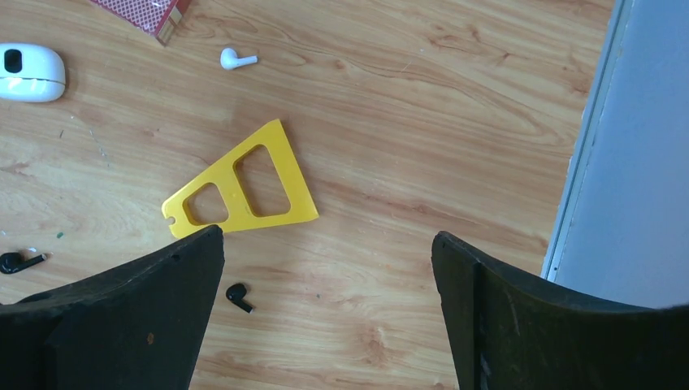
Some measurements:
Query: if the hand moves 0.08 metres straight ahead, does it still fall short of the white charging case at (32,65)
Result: yes
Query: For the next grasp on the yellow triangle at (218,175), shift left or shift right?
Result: It's left for the yellow triangle at (218,175).
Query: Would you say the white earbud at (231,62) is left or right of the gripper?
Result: The white earbud at (231,62)? left.
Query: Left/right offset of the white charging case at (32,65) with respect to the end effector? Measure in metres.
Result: Roughly 0.239 metres to the left for the white charging case at (32,65).
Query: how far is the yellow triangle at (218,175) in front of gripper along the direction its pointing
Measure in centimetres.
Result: Roughly 12.5 centimetres ahead of the tips.
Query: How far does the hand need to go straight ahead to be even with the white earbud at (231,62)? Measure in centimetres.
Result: About 20.3 centimetres along the axis.
